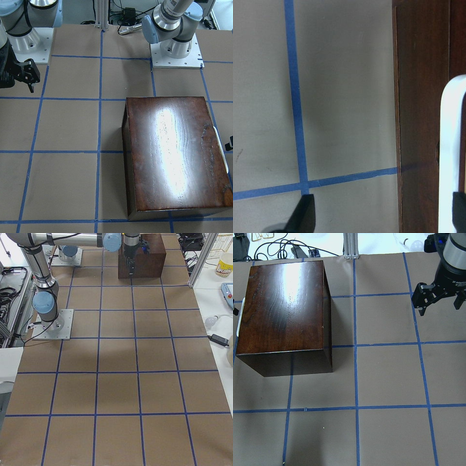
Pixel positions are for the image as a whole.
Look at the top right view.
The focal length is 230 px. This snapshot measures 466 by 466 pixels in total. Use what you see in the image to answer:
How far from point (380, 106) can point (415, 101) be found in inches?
2.31

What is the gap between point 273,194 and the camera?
0.29m

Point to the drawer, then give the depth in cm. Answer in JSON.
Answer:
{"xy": [421, 121], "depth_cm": 24.7}

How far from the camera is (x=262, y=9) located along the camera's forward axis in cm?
25.4

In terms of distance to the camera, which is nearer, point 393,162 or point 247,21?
point 247,21

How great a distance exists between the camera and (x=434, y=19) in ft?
0.68

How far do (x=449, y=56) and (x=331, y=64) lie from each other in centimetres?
14.2

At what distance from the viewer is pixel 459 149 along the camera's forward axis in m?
0.15

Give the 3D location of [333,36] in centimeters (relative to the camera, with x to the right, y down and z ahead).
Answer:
(-1.9, -9.8, 27.6)

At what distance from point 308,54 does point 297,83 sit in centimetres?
3.6

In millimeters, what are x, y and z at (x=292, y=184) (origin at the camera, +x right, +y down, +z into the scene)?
(-73, 87, 293)

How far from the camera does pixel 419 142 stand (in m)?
0.26

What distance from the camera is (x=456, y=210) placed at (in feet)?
0.44

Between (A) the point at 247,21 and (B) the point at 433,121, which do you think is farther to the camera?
(A) the point at 247,21

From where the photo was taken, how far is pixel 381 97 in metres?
0.30

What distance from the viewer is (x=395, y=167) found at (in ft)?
1.07

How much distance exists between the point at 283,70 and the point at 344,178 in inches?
6.36

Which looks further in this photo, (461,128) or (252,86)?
(252,86)
